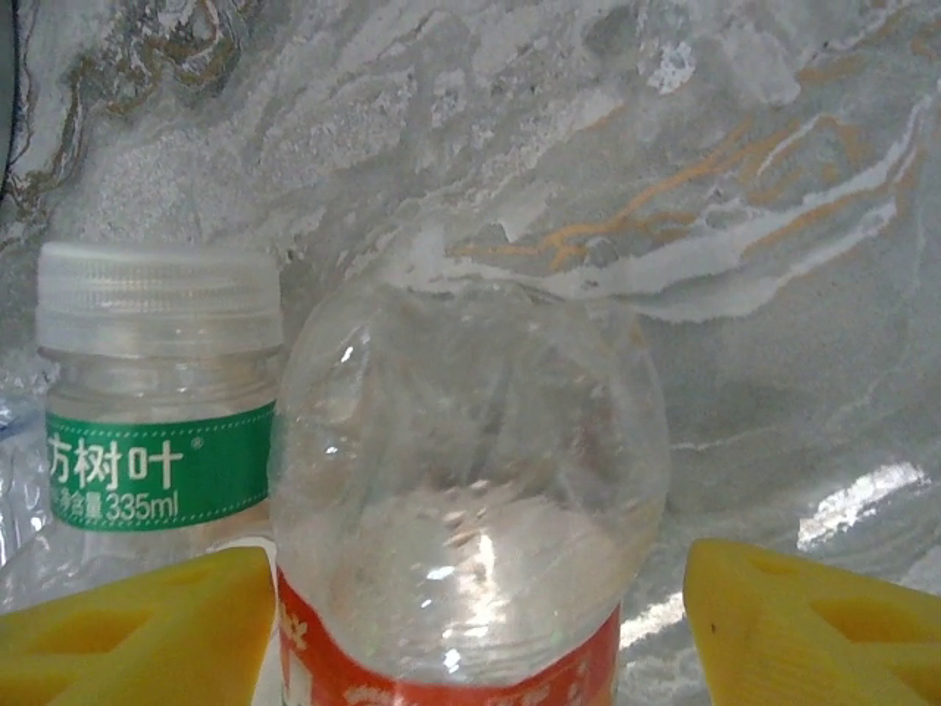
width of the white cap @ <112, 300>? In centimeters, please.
1.8 cm
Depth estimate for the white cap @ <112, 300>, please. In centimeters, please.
9.0 cm
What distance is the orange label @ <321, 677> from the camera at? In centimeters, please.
8.0 cm
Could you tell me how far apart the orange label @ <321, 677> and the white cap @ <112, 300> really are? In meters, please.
0.065 m
